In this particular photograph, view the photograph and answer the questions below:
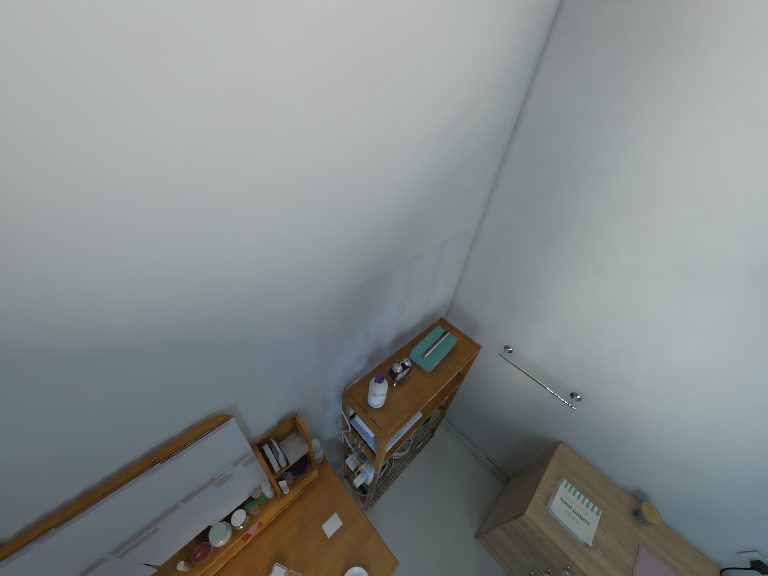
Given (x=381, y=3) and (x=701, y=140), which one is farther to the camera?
(x=701, y=140)

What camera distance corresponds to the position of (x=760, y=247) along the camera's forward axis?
29.33 inches

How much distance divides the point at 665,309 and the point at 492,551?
1639 mm

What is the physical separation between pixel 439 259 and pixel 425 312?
35.0 cm

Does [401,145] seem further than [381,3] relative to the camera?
Yes

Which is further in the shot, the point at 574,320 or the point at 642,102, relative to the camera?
the point at 574,320

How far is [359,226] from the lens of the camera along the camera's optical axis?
0.749 metres

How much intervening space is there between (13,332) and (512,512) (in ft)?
6.246

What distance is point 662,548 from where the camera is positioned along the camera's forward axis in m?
1.173

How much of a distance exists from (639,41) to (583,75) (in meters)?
0.131

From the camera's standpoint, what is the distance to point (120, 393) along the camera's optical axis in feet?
1.747

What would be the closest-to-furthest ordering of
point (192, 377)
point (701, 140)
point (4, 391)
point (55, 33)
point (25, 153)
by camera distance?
point (55, 33) → point (25, 153) → point (4, 391) → point (192, 377) → point (701, 140)

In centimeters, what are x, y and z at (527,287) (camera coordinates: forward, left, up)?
(126.9, -65.9, 0.2)

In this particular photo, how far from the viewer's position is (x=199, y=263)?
1.655ft

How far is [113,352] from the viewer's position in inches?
19.03

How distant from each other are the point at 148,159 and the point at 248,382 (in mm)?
595

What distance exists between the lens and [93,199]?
364 millimetres

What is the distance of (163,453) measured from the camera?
65.3cm

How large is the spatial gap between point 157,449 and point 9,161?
0.664m

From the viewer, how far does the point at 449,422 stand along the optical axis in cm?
218.5

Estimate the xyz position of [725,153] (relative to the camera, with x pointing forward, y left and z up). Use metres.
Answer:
(0.725, -0.895, 0.352)

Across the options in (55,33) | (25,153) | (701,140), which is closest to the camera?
(55,33)

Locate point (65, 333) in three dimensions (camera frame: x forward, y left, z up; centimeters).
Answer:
(42.1, 48.5, -6.9)
